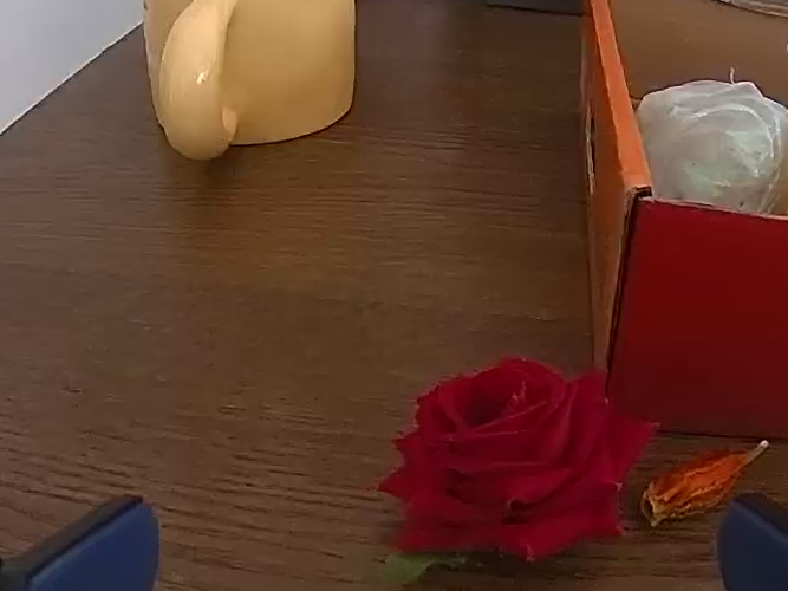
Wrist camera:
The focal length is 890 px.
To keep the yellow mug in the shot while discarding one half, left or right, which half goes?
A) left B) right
B)
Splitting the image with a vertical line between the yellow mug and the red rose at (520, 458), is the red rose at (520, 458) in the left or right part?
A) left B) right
B)
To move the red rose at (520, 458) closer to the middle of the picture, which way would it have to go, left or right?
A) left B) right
A)
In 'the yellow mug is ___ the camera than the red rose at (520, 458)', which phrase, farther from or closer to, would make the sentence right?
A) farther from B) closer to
A)
